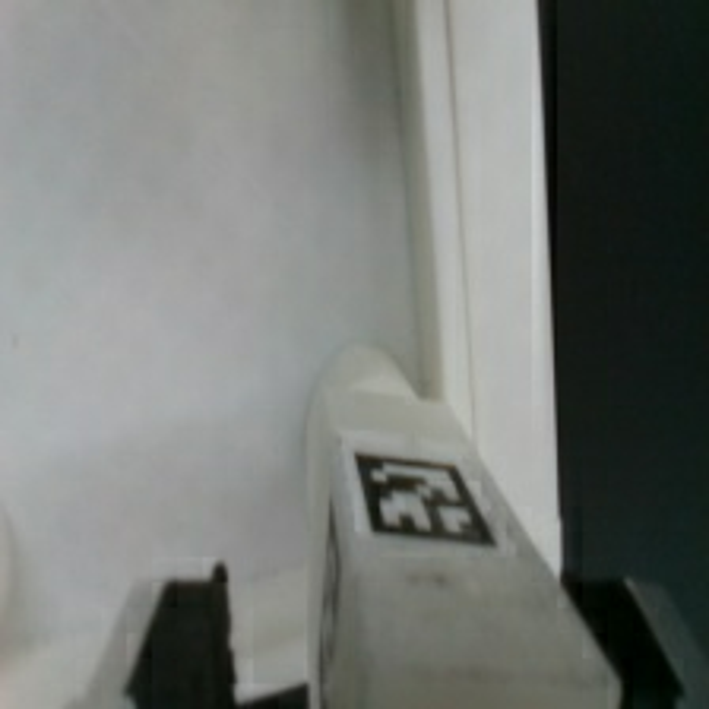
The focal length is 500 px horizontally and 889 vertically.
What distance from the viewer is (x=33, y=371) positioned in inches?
5.29

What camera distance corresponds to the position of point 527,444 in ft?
0.412

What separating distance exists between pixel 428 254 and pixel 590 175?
0.058 meters

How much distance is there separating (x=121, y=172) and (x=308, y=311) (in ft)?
0.173

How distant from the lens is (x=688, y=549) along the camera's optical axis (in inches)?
6.64

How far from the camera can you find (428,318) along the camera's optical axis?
0.431 ft

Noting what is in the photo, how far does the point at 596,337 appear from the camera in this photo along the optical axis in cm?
15.5

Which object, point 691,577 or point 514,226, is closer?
point 514,226

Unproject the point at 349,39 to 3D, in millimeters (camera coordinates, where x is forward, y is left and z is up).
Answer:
(134, 3, 47)

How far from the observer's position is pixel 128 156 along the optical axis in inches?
5.17

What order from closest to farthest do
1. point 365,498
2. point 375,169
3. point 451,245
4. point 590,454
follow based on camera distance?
point 365,498, point 451,245, point 375,169, point 590,454

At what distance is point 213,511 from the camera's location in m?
0.144

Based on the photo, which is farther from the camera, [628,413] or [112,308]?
[628,413]

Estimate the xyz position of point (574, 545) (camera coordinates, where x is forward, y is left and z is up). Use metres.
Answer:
(0.162, -0.069, -0.036)

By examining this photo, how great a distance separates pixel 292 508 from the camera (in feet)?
0.483

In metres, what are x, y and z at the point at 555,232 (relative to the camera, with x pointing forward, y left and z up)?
(0.149, -0.058, 0.019)

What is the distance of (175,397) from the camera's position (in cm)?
14.0

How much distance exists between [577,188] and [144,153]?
12.2cm

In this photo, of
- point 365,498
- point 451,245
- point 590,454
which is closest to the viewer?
point 365,498

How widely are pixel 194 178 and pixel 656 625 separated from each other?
0.384ft

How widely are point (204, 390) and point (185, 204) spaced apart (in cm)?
2.9

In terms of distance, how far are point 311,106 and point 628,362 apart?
10.7 cm

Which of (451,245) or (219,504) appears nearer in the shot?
(451,245)
